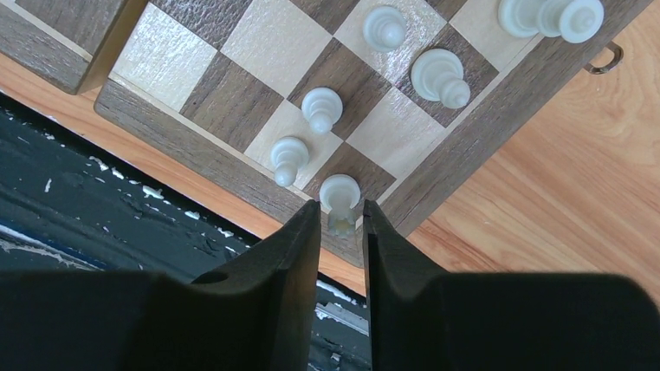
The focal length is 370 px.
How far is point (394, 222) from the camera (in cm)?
17.8
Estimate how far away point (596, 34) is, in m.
0.14
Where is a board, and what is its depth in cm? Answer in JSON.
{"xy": [246, 37], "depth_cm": 13.6}
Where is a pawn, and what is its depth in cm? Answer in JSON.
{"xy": [437, 72], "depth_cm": 13.7}
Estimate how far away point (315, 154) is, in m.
0.16
